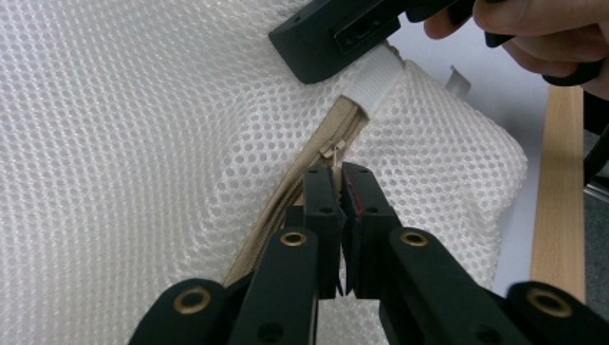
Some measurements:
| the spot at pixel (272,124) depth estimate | 14.6 cm |
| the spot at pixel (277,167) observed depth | 14.0 cm |
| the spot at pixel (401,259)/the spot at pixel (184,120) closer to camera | the spot at pixel (401,259) |
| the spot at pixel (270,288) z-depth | 5.9 cm |
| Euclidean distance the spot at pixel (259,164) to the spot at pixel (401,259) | 8.7 cm |
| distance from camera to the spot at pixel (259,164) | 13.8 cm |
